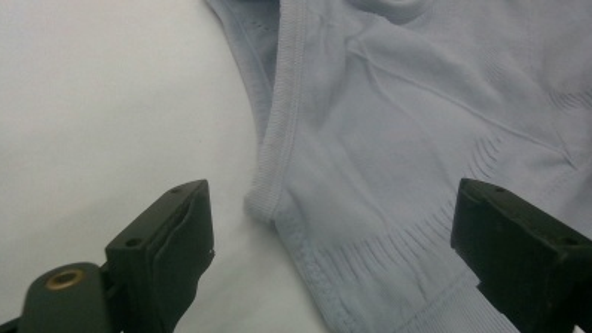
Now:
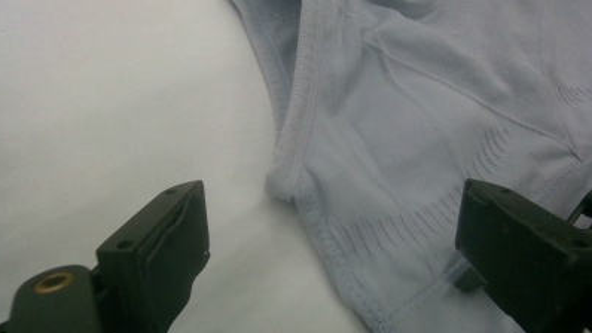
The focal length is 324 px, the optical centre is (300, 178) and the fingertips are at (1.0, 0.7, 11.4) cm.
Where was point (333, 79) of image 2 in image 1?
[316, 92]
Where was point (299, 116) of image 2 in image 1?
[279, 134]
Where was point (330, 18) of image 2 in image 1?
[311, 28]
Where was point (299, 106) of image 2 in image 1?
[279, 123]
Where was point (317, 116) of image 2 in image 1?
[299, 132]
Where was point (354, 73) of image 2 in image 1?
[338, 84]
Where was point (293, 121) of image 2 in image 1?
[273, 139]
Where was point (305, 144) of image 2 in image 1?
[286, 164]
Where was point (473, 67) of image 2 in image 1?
[463, 74]
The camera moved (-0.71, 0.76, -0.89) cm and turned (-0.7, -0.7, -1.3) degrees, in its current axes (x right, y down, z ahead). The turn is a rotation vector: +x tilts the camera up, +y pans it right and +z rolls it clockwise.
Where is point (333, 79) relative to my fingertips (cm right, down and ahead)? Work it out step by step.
Match in image 1: (316, 92)
Lens distortion: small
Without the rotation = (316, 92) rotated by (0.7, 0.7, 1.3) degrees = (322, 88)
Disparity in x = 322 − 333 = -11 px
Pixels from centre = 322 − 300 = 22 px
Depth = (focal length × move right − pixels from centre × move ahead) / disparity = (324 × (-0.71) − 22 × (-0.89)) / (-11) = (-230.04 − (-19.58)) / (-11) = -210.46 / (-11) = 19.1 cm
Right of the camera = (x − centre x) × depth / focal length = (333 − 300) × 19.1 / 324 = 1.9 cm
Down from the camera = (y − centre y) × depth / focal length = (79 − 178) × 19.1 / 324 = -5.8 cm
From the fingertips = (right, down, depth) − fingertips = (1.9, -5.8, 19.1) − (1.0, 0.7, 11.4) = (0.9, -6.5, 7.7) cm
If I closed now, would that point be between the fingertips? no
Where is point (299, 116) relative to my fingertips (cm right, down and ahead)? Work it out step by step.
Match in image 1: (279, 134)
Lens distortion: small
Without the rotation = (279, 134) rotated by (0.7, 0.7, 1.3) degrees = (284, 130)
Disparity in x = 284 − 299 = -15 px
Pixels from centre = 284 − 300 = -16 px
Depth = (focal length × move right − pixels from centre × move ahead) / disparity = (324 × (-0.71) − (-16) × (-0.89)) / (-15) = (-230.04 − 14.24) / (-15) = -244.28 / (-15) = 16.3 cm
Right of the camera = (x − centre x) × depth / focal length = (299 − 300) × 16.3 / 324 = -0.1 cm
Down from the camera = (y − centre y) × depth / focal length = (116 − 178) × 16.3 / 324 = -3.1 cm
From the fingertips = (right, down, depth) − fingertips = (-0.1, -3.1, 16.3) − (1.0, 0.7, 11.4) = (-1.1, -3.8, 4.9) cm
If I closed now, would that point be between the fingertips? no
